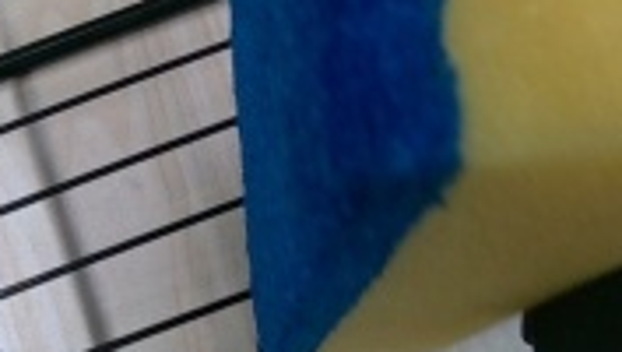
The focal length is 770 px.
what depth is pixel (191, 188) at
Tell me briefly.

Looks like 192 mm.

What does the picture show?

A blurry close-up of a blue and yellow item beside thin black bars, with a pale wood-look surface behind them.

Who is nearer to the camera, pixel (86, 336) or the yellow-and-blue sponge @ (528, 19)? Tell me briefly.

The yellow-and-blue sponge @ (528, 19).

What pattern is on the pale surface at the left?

A faint wood grain

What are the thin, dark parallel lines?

They look like the black wires of a rack or basket.

